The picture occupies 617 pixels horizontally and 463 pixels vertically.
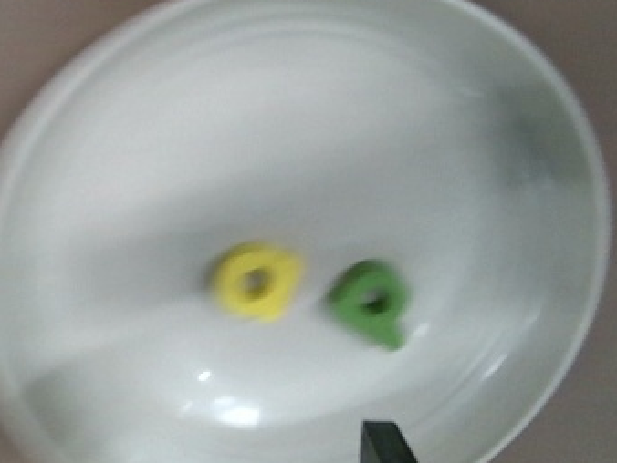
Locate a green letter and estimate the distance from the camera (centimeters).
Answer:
(369, 301), 25.5 centimeters

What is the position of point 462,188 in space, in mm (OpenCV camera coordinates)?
(50, -15, 244)

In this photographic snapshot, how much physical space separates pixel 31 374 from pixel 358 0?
0.502ft

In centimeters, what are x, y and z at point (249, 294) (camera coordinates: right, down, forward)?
(-2.0, 2.1, 23.9)

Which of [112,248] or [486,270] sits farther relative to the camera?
[486,270]

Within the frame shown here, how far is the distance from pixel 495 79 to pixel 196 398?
0.481 feet

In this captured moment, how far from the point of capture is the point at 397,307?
25.4 centimetres

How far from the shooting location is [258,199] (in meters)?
0.23

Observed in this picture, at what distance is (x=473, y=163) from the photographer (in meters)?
0.24

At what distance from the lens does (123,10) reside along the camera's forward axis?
0.655ft

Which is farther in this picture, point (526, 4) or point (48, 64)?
point (526, 4)

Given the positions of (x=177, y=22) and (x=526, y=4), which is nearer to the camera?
(x=177, y=22)

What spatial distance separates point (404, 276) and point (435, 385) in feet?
0.15

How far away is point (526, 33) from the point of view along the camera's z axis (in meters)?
0.23

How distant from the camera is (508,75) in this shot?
217 millimetres

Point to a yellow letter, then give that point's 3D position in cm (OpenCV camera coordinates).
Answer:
[258, 281], at (-1.7, 1.7, 24.0)

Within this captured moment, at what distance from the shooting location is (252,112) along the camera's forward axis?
0.21 metres

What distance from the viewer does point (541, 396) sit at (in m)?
0.26

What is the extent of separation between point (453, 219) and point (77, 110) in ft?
0.43
